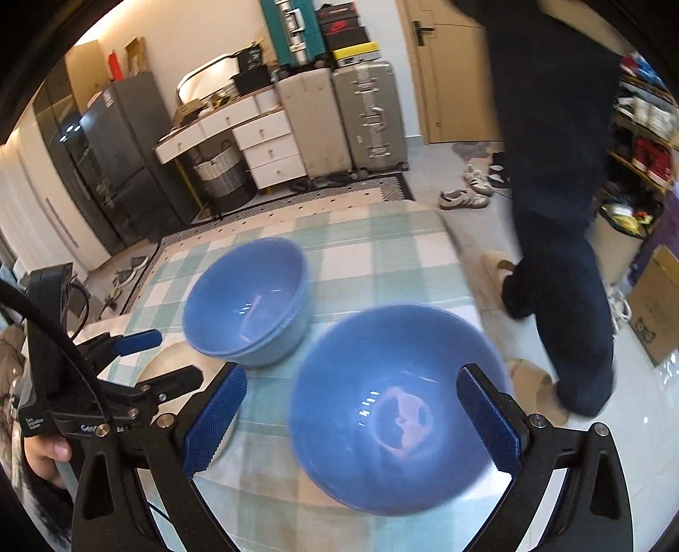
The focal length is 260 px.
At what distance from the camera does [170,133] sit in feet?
4.359

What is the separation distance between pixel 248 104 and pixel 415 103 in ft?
4.410

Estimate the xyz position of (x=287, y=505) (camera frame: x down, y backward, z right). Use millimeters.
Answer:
(240, -217, -72)

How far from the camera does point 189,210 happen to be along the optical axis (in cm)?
192.2

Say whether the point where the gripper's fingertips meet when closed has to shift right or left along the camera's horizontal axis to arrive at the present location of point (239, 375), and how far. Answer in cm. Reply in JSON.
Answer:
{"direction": "left", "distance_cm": 4.8}

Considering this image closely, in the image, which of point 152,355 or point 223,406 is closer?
point 223,406

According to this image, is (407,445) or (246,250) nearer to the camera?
(407,445)

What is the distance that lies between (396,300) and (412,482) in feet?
0.807

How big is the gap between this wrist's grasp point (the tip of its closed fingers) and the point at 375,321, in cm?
12.7

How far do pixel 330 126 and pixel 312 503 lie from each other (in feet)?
5.906

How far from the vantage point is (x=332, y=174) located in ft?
5.622

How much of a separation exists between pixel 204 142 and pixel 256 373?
209.1 centimetres

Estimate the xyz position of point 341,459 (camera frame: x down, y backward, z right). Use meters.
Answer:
(0.155, -0.211, -0.009)

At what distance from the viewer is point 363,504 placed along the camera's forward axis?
0.155 meters

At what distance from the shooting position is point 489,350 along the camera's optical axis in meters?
0.197

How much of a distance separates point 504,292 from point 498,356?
0.785 meters

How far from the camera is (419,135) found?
193.9cm

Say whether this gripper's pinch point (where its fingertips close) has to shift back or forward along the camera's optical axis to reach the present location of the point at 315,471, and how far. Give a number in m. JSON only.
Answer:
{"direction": "forward", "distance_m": 0.048}

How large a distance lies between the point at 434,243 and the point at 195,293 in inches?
15.44

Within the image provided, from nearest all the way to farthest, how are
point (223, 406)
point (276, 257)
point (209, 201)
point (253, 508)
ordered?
1. point (223, 406)
2. point (253, 508)
3. point (276, 257)
4. point (209, 201)

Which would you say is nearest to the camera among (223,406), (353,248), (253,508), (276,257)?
(223,406)

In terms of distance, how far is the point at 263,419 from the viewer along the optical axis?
11.58 inches

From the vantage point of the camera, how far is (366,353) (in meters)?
0.264

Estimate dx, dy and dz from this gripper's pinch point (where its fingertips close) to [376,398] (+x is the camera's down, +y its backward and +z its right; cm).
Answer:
(7.6, -13.9, 2.7)

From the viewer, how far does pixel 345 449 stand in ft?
0.732

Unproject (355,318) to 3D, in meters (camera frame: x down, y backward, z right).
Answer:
(0.023, -0.250, 0.004)

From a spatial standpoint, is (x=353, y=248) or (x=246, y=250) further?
(x=353, y=248)
